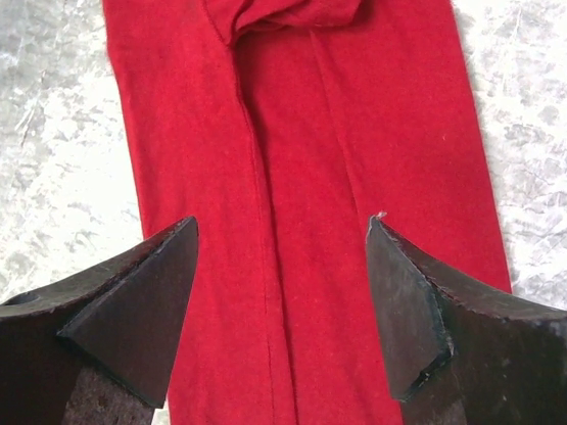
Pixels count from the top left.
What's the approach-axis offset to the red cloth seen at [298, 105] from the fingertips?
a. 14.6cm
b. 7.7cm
a
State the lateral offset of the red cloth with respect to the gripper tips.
0.7cm right
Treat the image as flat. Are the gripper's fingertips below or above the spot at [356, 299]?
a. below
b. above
b
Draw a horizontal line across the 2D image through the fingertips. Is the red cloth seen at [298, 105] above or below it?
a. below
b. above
b
